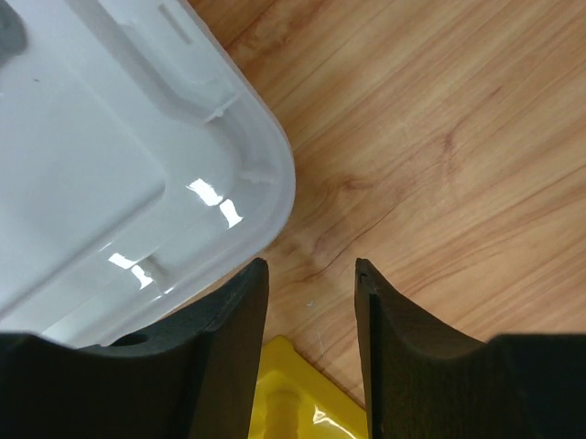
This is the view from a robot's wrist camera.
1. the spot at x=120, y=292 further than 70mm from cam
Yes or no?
yes
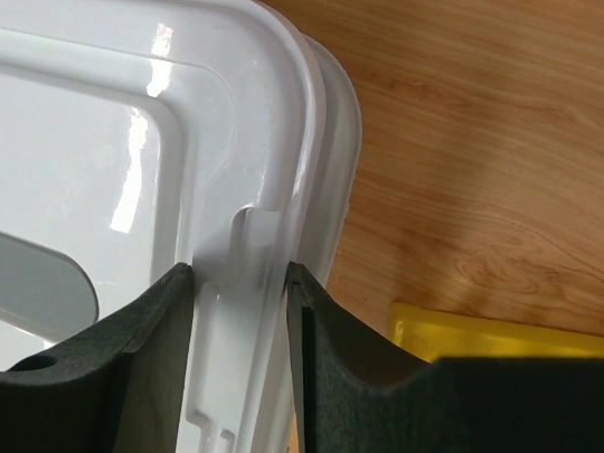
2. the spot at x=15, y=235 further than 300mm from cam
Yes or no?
no
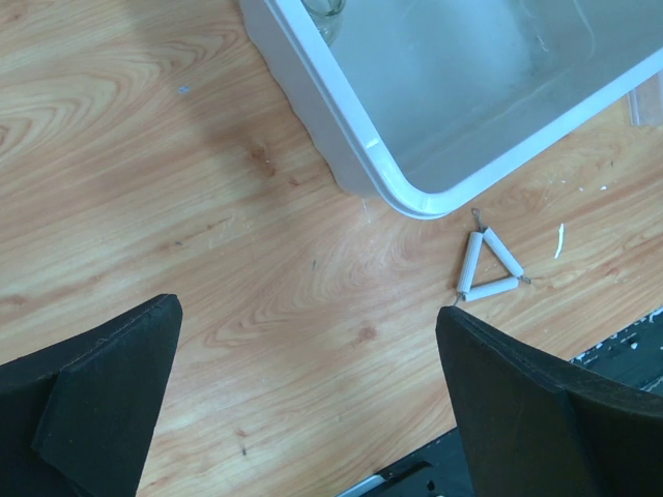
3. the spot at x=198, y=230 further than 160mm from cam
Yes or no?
yes
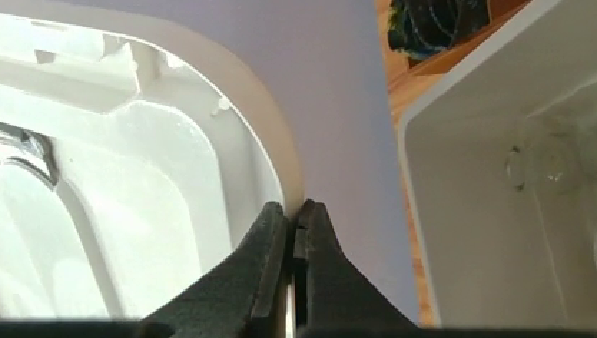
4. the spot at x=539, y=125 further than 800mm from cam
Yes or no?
no
